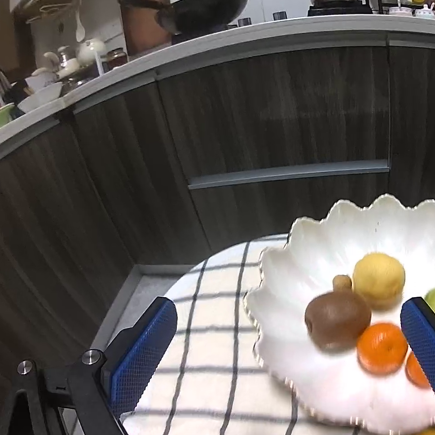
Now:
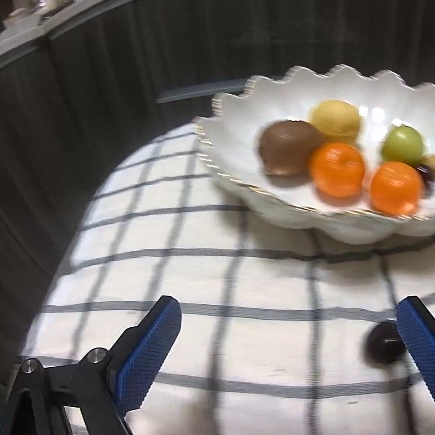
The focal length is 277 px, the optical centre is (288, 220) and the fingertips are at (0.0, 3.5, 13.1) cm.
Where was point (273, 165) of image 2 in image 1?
[319, 341]
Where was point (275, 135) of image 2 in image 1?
[321, 313]
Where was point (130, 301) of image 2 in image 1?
out of view
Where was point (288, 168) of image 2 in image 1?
[334, 343]
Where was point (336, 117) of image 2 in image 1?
[380, 275]
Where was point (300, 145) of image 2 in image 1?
[346, 324]
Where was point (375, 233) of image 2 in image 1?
[410, 429]
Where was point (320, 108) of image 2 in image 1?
[364, 265]
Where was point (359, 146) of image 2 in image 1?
[401, 303]
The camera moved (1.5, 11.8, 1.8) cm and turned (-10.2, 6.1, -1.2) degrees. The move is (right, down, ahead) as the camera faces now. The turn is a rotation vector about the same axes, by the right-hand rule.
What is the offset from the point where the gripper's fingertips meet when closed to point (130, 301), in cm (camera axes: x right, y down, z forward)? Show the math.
In image 1: out of view, so can't triangulate
Estimated depth ≈ 18.2 cm
Right of the camera ≈ -12.2 cm
Down from the camera ≈ 6.3 cm
From the fingertips = (right, down, depth) − fingertips = (-12.2, 6.3, 18.2) − (0.0, 3.5, 13.1) = (-12.2, 2.8, 5.1) cm
Between the fingers? no
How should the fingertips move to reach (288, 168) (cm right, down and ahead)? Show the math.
In image 1: (334, 343)
Lens distortion: too large to triangulate
Estimated depth ≈ 23.9 cm
Right of the camera = (x − centre x) × depth / focal length = (288 − 288) × 23.9 / 277 = 0.0 cm
Down from the camera = (y − centre y) × depth / focal length = (168 − 220) × 23.9 / 277 = -4.5 cm
From the fingertips = (right, down, depth) − fingertips = (0.0, -4.5, 23.9) − (0.0, 3.5, 13.1) = (0.0, -8.0, 10.8) cm
Between the fingers? no
